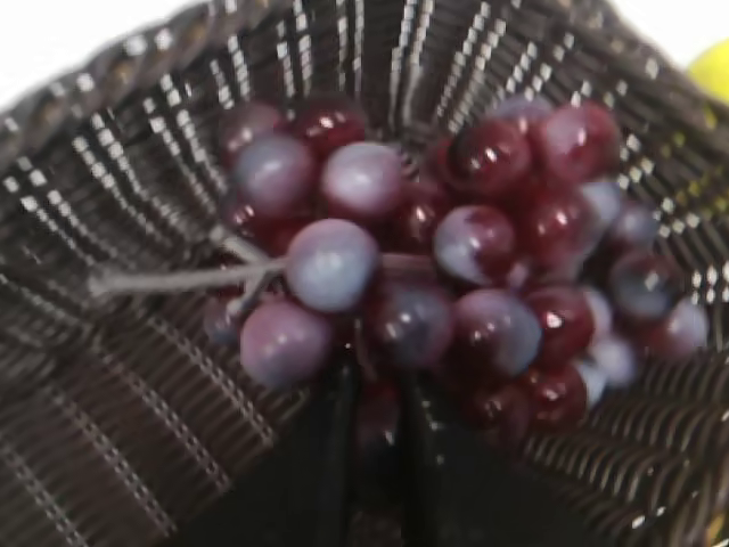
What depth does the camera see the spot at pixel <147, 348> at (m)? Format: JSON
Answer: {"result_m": 0.213}
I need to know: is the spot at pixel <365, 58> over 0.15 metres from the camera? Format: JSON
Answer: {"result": true}
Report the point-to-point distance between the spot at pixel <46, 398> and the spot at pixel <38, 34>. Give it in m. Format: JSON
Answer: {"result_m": 0.156}
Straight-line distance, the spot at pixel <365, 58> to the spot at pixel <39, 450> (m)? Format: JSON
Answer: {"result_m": 0.199}
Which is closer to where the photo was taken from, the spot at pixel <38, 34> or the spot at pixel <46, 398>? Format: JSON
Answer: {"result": "spot at pixel <46, 398>"}
